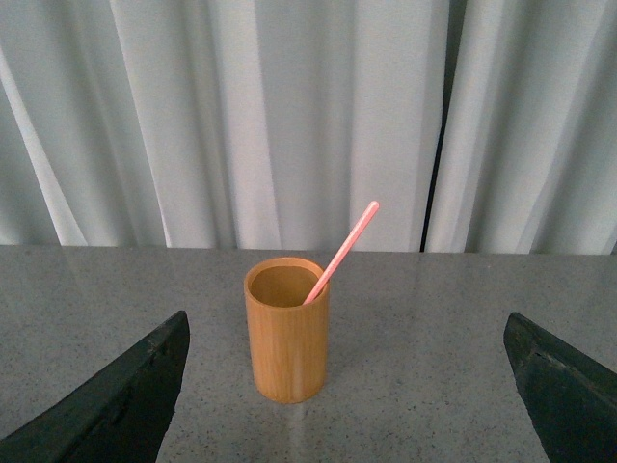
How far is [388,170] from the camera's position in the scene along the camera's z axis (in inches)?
22.57

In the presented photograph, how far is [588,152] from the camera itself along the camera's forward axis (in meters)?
0.58

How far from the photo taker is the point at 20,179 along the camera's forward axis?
0.64m

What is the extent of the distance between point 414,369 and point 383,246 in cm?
25.8

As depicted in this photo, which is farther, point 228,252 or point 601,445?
point 228,252

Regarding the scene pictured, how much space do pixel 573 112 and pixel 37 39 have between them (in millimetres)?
716

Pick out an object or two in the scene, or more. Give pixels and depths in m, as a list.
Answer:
- holder (286,333): 0.337 m
- chopstick (339,253): 0.337 m

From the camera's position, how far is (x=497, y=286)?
0.56 m

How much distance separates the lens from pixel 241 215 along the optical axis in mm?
641

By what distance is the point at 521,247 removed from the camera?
2.104 feet

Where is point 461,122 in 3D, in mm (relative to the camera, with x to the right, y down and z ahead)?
(211, -157, 529)

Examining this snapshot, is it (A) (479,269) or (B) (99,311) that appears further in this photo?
(A) (479,269)

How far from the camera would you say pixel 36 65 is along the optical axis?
19.95 inches

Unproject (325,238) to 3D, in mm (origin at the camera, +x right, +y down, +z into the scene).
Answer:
(29, 4, 675)

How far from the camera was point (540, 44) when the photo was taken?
0.50m

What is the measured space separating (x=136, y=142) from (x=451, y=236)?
533 millimetres

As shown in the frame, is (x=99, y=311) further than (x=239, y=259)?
No

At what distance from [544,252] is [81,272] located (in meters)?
0.78
